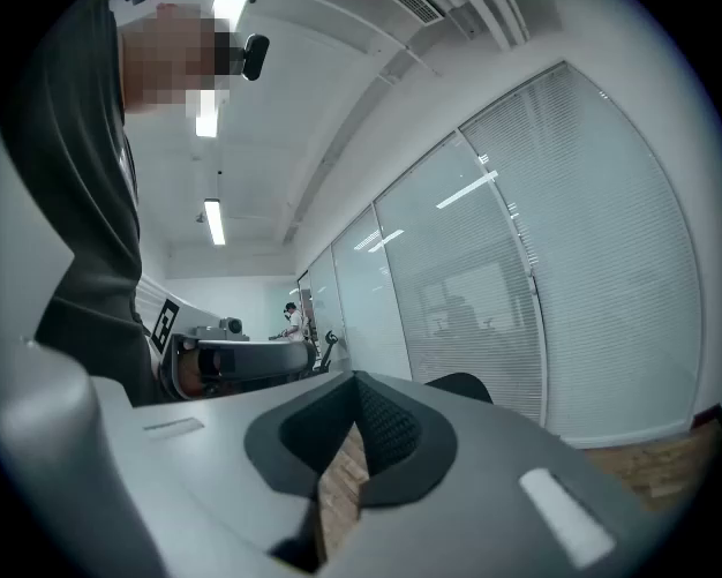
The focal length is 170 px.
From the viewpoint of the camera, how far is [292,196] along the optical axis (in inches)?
117.00

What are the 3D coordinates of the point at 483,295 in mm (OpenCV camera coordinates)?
(875, 51, 1090)

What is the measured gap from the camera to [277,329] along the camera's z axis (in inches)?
156.44

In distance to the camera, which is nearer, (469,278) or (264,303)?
(469,278)

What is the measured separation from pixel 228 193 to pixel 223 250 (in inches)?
70.45

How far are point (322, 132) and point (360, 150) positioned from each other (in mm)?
593

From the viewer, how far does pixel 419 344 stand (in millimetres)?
1569

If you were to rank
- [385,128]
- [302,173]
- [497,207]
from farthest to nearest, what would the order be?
[302,173] → [385,128] → [497,207]

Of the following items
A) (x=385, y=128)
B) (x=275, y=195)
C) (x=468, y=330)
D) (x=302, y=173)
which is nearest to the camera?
(x=468, y=330)

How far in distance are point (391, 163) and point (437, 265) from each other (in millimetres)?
1292

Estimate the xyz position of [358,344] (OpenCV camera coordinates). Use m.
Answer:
(-0.041, 0.783, 2.394)

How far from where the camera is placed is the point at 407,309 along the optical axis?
5.491 ft

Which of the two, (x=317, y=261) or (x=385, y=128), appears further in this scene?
(x=317, y=261)

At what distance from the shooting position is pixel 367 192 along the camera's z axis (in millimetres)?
2042

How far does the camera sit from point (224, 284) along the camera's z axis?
11.602 ft

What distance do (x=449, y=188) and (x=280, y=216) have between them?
11.785 ft

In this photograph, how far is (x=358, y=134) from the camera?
82.03 inches

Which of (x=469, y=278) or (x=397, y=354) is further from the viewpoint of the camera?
(x=397, y=354)

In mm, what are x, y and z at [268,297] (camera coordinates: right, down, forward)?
(-2306, 203, 4031)

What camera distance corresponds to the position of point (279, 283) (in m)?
4.249

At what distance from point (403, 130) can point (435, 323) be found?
2.050 m

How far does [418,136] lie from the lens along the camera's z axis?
1.370m

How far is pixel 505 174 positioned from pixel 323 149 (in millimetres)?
2361
